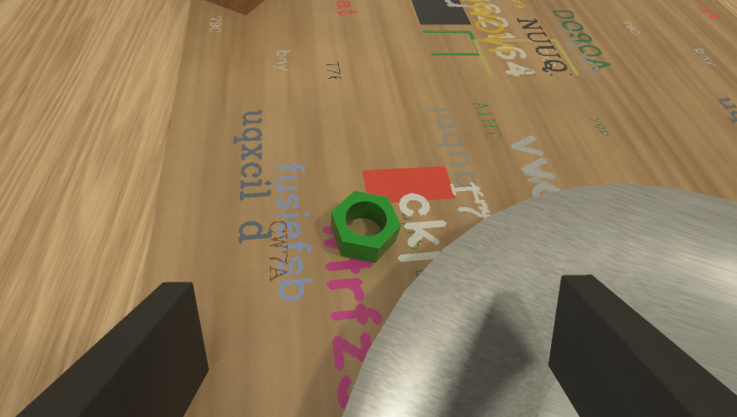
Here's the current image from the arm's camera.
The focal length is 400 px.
[request] How far away does the nut seen at (369, 211) sit from the point where this was shot?
1) 47 mm
2) 31 mm
3) 72 mm
4) 110 mm
[reply] 4
[request] Which is closer to the camera if you compare point (318, 320) and point (115, 51)?
1) point (115, 51)
2) point (318, 320)
[reply] 2
[request] I'm trying to tell which is farther from the camera, point (619, 234) or point (94, 12).
1) point (94, 12)
2) point (619, 234)
[reply] 1
[request] Range to point (389, 224)?
1) 24 mm
2) 49 mm
3) 103 mm
[reply] 3
[request] How distant is point (389, 224) from the nut seen at (369, 211)? (Unit: millimetres)
[reply] 9 mm.
[request] What depth would a depth sensor at the camera report for point (651, 311)?
1) 99 mm
2) 187 mm
3) 53 mm
[reply] 1
[request] Estimate depth: point (580, 12).
1) 277 mm
2) 189 mm
[reply] 2
